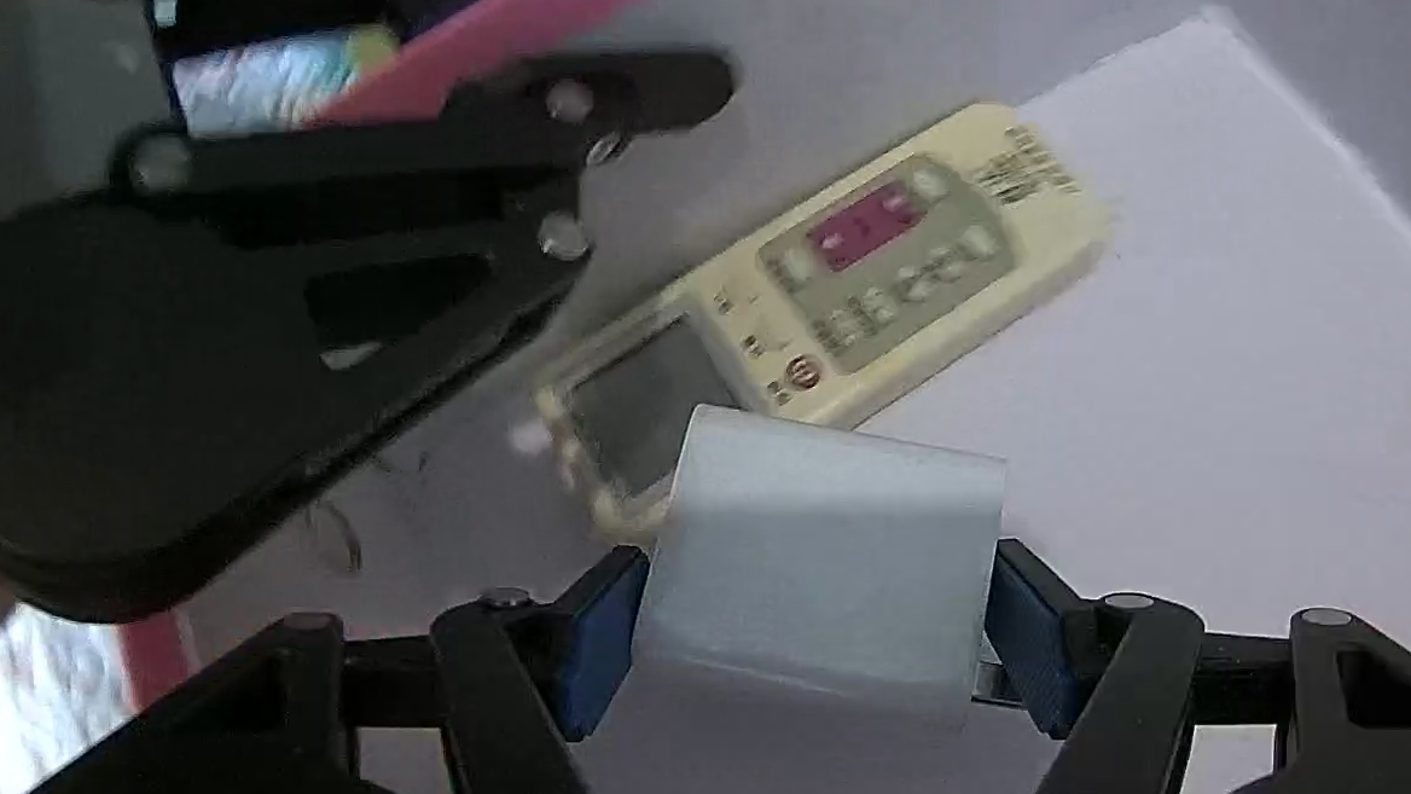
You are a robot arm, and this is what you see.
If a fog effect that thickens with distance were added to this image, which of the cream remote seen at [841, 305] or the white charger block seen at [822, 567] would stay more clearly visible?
the white charger block

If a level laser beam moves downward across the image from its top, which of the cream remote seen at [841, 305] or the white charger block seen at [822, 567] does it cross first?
the cream remote

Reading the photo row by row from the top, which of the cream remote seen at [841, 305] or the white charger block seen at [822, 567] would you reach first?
the cream remote

